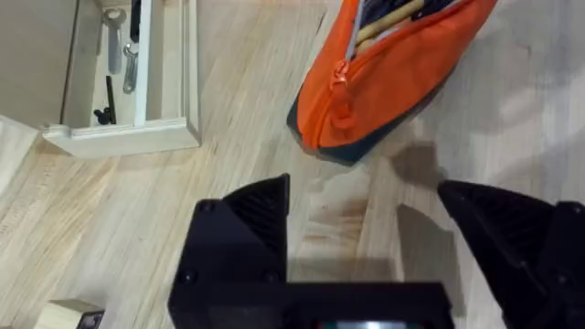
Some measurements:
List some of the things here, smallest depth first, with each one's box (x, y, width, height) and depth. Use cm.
- orange zipper pouch: [287, 0, 210, 164], 24.1 cm
- wooden stick: [356, 37, 19, 19], 28.1 cm
- wooden stick: [356, 0, 69, 45], 30.3 cm
- white wooden drawer: [0, 0, 199, 158], 31.2 cm
- metal wrench: [122, 43, 16, 51], 32.7 cm
- black tool handle: [130, 0, 12, 43], 34.9 cm
- metal wrench: [102, 8, 24, 66], 35.4 cm

